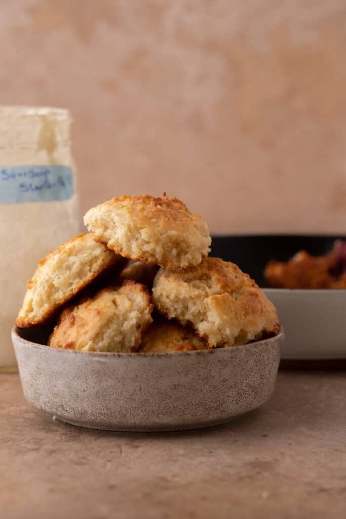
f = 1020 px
Query: How far would I have to move to get from the bowl rim at x=144, y=355 to the stack of biscuit at x=145, y=285 in a straight line (inches)?
Result: 2.7
Query: How far is the stack of biscuit at x=145, y=285 from where the picture was taken (inches)?
Result: 24.5
Query: The speckled stoneware bowl at x=147, y=384 is how far from the camera (inches)?
Result: 22.4
Query: What is the depth value of the bowl rim at x=144, y=355 (inches)?
Result: 22.2
Query: If you measured from the camera, how much farther would pixel x=331, y=296 be than the biscuit at x=216, y=302 (inches)?
Result: 4.7
